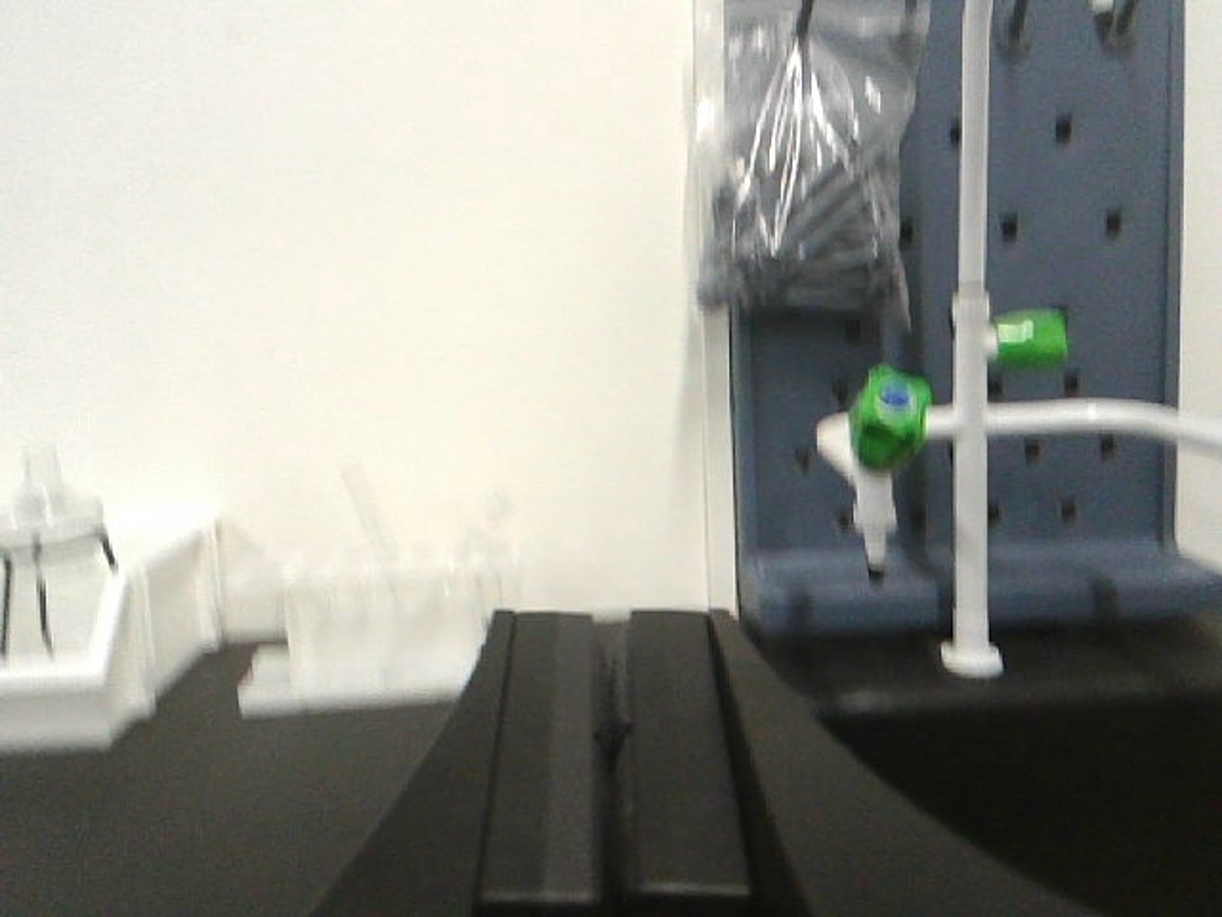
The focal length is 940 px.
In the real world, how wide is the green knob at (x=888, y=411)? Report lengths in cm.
4.0
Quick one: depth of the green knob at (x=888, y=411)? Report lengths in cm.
51.2
